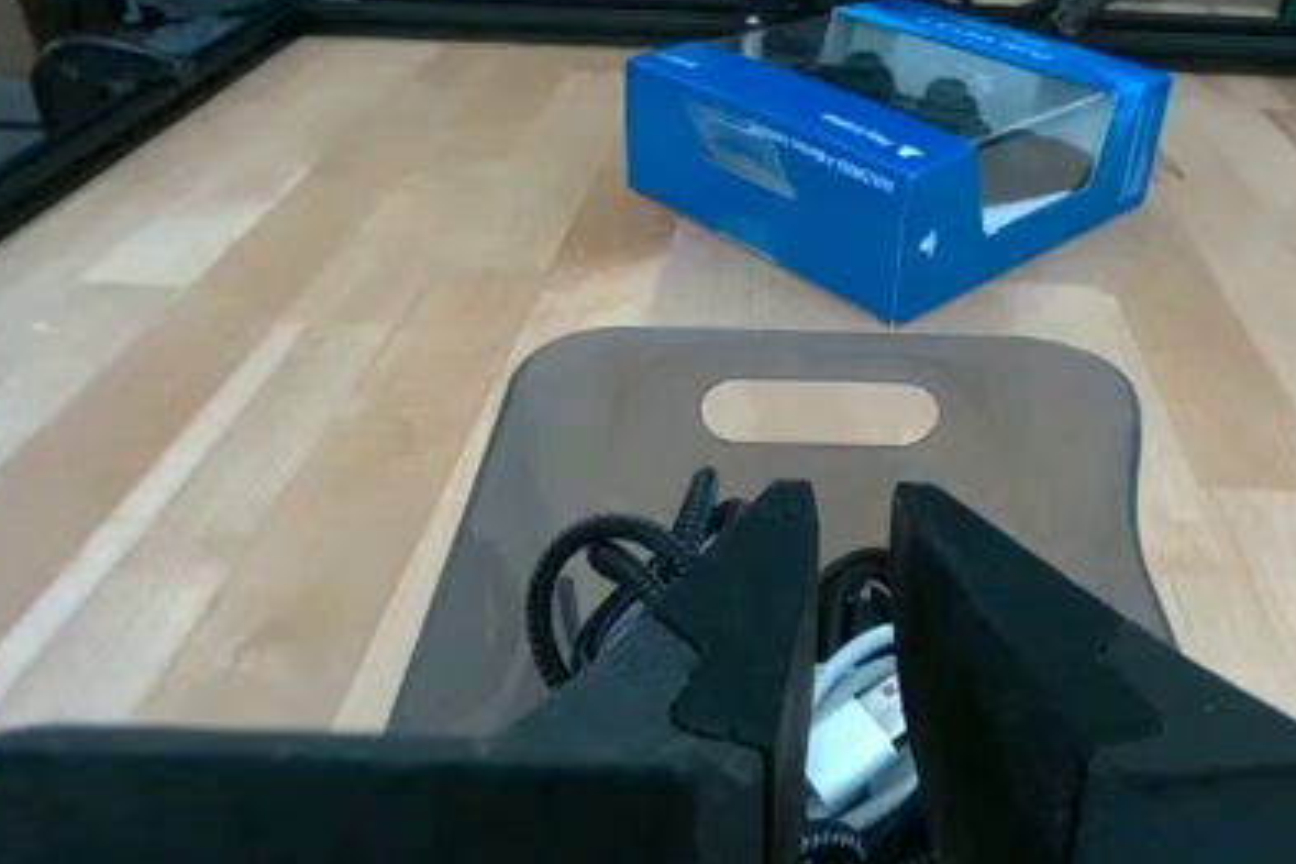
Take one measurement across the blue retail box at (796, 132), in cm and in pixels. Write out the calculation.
True size ~ 22.9 cm
Opposite edges: (627, 86), (1111, 218)
Apparent size = sqrt((1111 - 627)**2 + (218 - 86)**2) = 502 px
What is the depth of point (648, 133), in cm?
49.4
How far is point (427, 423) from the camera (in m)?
0.36
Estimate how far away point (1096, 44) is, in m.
0.73
